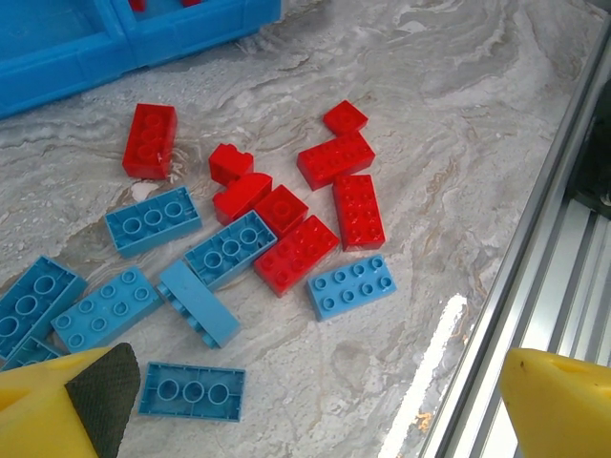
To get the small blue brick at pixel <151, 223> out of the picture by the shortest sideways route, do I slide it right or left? left
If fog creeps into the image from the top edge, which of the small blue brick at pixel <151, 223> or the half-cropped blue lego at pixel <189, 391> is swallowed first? the small blue brick
